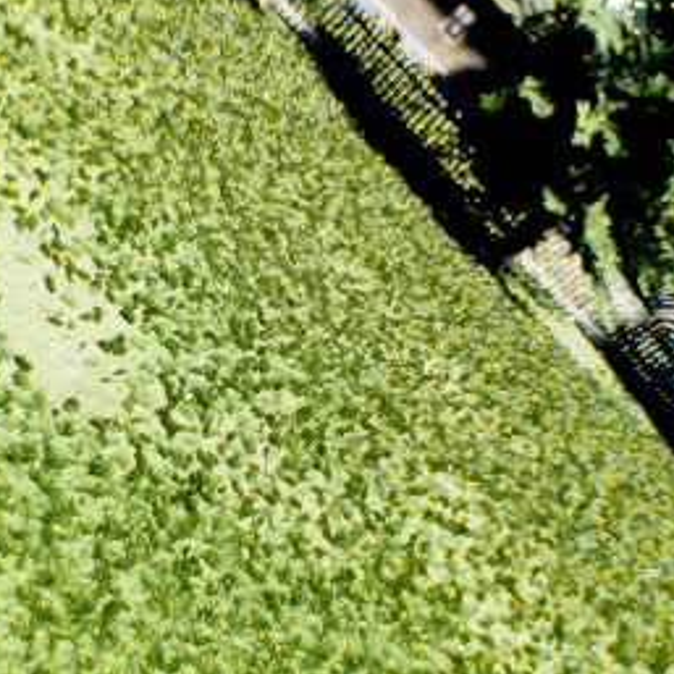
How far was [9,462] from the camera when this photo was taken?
336 cm

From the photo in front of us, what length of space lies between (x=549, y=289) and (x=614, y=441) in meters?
7.42

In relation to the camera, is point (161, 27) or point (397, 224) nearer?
point (161, 27)

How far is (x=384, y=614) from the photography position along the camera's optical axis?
16.1 feet

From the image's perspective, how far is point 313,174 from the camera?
10.8 meters

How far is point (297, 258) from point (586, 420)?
7.01m

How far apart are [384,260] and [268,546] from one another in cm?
650

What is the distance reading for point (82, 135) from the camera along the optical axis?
6.20 meters

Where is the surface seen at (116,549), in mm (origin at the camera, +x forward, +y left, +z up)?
(3540, 971, -924)

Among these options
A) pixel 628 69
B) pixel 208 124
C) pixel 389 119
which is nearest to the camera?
pixel 208 124

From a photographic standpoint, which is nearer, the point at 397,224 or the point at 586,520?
the point at 586,520

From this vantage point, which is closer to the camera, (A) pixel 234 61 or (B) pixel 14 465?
(B) pixel 14 465

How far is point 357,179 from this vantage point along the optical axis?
41.5 feet

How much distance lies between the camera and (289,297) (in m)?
7.18

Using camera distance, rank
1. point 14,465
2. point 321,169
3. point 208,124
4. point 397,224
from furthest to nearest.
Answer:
point 397,224, point 321,169, point 208,124, point 14,465

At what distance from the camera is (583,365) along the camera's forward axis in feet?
56.4

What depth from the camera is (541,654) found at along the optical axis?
6.29 m

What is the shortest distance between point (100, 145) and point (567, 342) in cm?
1314

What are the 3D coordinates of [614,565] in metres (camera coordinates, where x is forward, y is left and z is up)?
(9.07, -2.77, -2.34)

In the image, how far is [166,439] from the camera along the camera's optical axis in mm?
4369

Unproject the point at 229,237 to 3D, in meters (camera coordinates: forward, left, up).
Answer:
(7.08, 0.95, 0.85)

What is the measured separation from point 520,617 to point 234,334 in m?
3.02

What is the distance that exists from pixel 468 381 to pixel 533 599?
3168 millimetres
